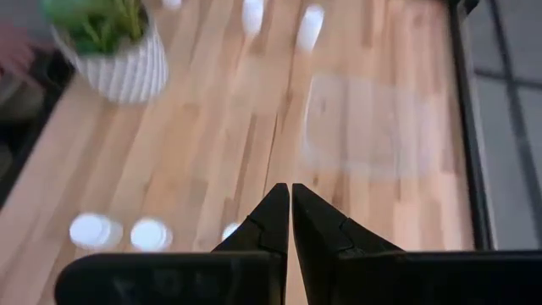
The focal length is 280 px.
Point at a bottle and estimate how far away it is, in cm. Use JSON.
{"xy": [95, 231], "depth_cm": 32.8}
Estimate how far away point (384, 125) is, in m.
0.522
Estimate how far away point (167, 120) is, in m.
0.469
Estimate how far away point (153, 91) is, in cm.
46.0
